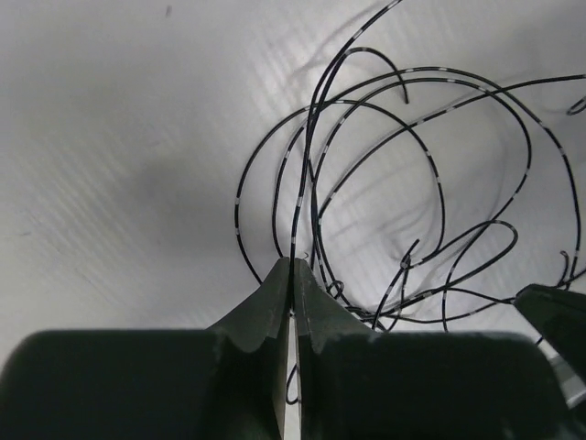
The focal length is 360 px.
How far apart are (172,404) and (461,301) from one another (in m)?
0.190

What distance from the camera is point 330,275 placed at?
0.556 ft

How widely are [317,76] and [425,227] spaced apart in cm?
8.6

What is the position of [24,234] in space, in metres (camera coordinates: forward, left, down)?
(0.142, 0.102, 0.002)

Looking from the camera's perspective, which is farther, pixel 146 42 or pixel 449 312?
pixel 449 312

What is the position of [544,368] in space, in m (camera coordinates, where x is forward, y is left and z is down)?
(0.031, -0.023, 0.012)

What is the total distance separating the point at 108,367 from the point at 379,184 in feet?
0.471

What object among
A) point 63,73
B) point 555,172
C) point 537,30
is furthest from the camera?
point 555,172

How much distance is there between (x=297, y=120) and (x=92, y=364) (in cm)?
12.8

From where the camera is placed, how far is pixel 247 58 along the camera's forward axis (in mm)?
136

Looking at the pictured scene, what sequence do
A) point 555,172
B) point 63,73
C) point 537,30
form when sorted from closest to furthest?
point 63,73 → point 537,30 → point 555,172

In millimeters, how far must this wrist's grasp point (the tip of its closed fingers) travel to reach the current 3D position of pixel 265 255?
14

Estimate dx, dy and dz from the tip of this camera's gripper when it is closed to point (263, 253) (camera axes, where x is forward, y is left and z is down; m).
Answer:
(0.011, 0.008, -0.006)

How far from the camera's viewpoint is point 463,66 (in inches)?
5.89

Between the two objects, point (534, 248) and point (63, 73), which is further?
point (534, 248)

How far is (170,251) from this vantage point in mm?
153

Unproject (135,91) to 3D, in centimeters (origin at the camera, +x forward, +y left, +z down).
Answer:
(13.3, 5.5, -5.0)

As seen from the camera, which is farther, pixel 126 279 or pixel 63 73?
pixel 126 279

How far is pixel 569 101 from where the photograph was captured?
0.163 m

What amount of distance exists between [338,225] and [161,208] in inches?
3.00

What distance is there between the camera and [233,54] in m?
0.134

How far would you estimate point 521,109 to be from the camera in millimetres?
160

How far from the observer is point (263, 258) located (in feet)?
0.529

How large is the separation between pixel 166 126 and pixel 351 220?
87 millimetres

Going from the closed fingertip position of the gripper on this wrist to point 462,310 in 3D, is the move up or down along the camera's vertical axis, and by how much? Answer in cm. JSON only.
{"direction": "down", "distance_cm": 2.7}

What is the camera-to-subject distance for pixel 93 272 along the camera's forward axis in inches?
5.93

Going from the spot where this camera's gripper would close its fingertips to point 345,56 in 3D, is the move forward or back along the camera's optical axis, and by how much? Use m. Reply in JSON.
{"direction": "back", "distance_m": 0.020}
